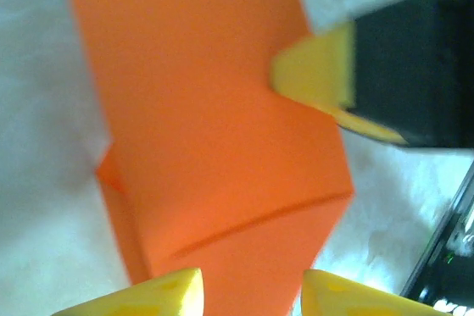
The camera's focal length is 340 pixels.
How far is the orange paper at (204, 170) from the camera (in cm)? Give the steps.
Actual size ≈ 10.7 cm
Opposite edges: (102, 186), (342, 149)
Size in pixels = √((342 − 102)² + (186 − 149)²) = 243 px
Distance from the camera = focal length × actual size / size in pixels = 340 × 10.7 / 243 = 15.0 cm
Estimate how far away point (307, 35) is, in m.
0.15
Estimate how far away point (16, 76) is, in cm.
11.9
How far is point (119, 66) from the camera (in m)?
0.12
